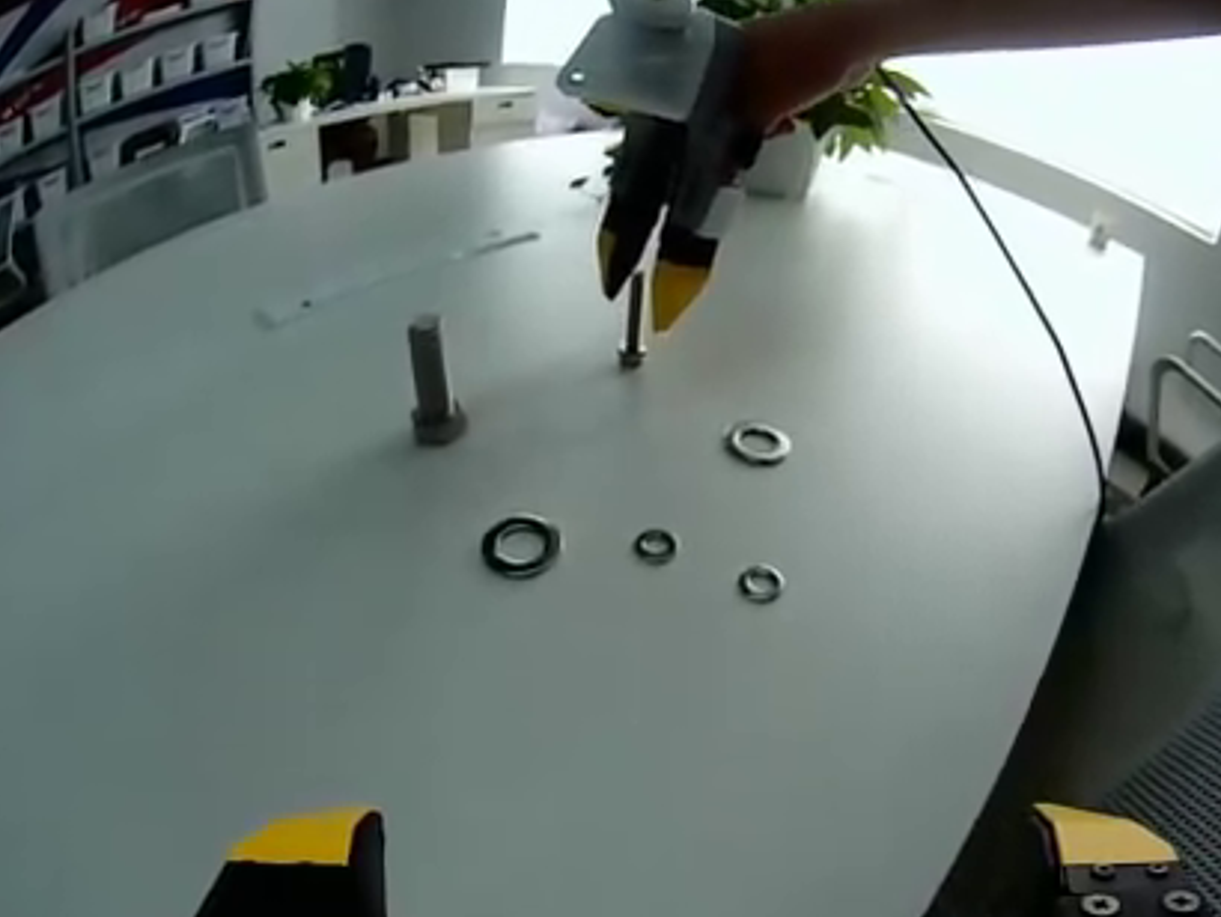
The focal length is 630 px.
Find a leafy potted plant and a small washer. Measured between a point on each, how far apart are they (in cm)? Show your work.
Leafy potted plant: at (844, 123), depth ≈ 71.9 cm
Small washer: at (546, 531), depth ≈ 27.2 cm
Gap in the image plane ≈ 65.3 cm
Depth gap = 71.9 − 27.2 = 44.7 cm
Straight-line distance = √(gap in the image plane² + depth gap²) = √(65.3² + 44.7²) = 79.1 cm
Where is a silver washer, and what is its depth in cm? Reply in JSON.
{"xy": [757, 579], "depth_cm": 26.6}
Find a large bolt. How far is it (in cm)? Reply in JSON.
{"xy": [442, 421], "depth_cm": 30.9}
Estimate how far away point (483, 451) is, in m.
0.309
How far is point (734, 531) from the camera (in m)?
0.286
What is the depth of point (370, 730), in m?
0.193
